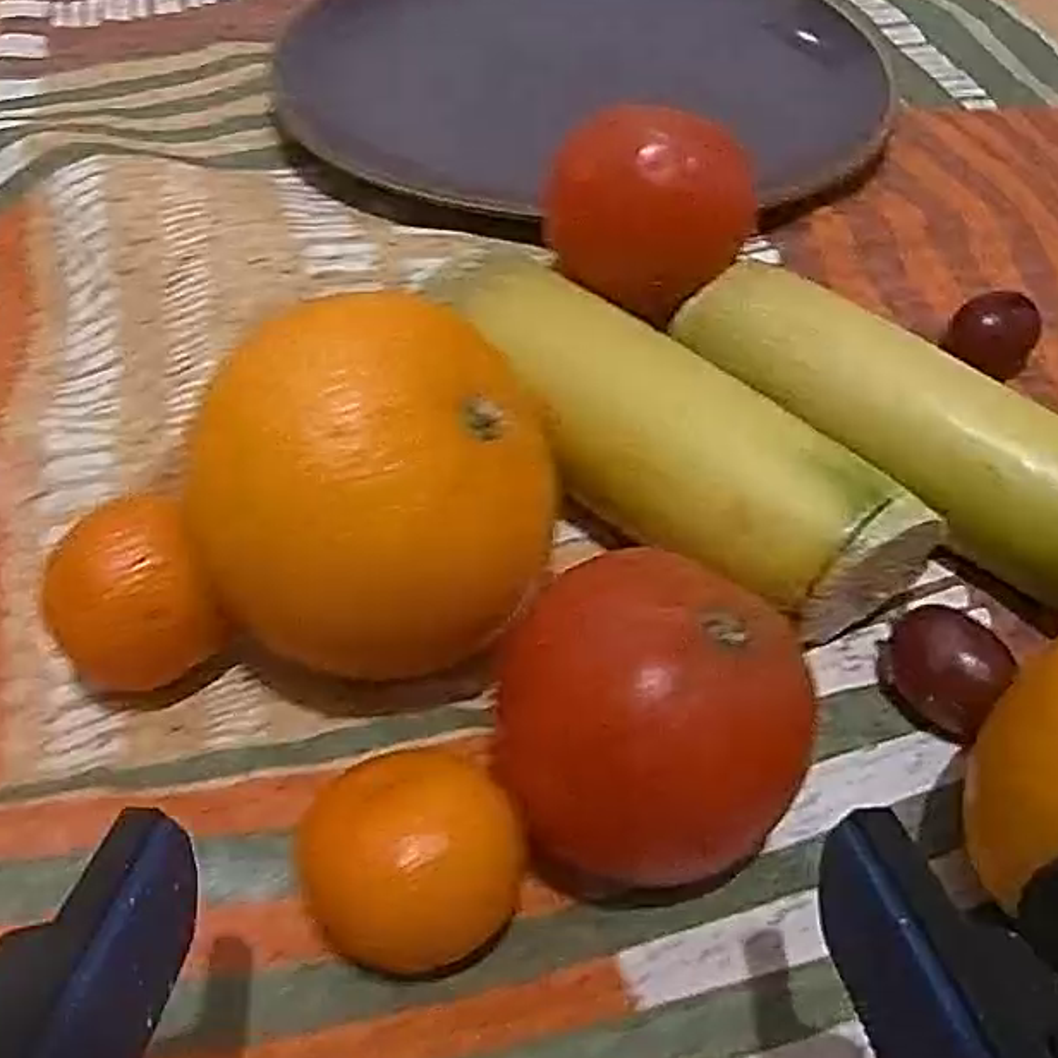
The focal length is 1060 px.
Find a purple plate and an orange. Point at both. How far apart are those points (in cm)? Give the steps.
Purple plate: at (438, 72), depth ≈ 30.6 cm
Orange: at (371, 485), depth ≈ 15.8 cm
Offset across the image ≈ 13.9 cm
Depth offset = 30.6 - 15.8 = 14.8 cm
Total distance = √(offset across the image² + depth offset²) = √(13.9² + 14.8²) = 20.3 cm
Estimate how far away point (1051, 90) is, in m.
0.333
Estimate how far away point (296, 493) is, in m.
0.157
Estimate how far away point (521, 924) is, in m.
0.158
